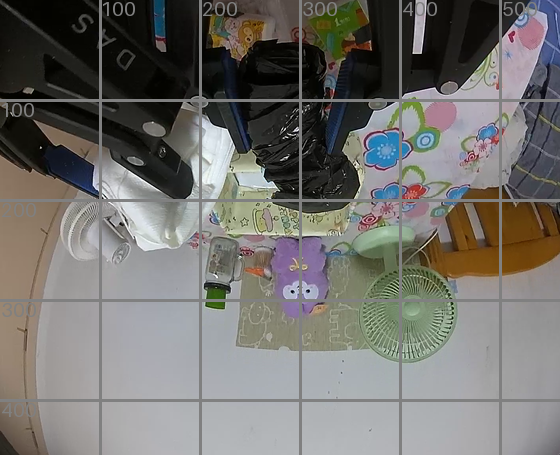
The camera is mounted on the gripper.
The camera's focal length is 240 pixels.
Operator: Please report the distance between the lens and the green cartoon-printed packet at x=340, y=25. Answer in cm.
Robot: 16.3 cm
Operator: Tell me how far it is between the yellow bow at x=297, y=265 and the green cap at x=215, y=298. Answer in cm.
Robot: 22.0 cm
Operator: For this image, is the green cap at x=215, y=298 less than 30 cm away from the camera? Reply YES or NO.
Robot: NO
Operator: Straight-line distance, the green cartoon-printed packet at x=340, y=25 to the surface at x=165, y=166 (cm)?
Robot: 20.6 cm
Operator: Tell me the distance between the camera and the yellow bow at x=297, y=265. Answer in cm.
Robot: 59.0 cm
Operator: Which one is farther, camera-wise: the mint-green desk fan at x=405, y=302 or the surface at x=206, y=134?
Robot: the mint-green desk fan at x=405, y=302
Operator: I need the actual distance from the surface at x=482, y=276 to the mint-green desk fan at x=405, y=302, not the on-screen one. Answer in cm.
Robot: 44.8 cm
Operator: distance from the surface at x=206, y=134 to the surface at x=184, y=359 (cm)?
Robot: 72.7 cm
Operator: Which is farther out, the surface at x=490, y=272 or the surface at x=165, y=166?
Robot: the surface at x=490, y=272
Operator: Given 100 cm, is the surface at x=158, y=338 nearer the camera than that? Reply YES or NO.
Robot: YES
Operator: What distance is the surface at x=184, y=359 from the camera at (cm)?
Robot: 62.7 cm
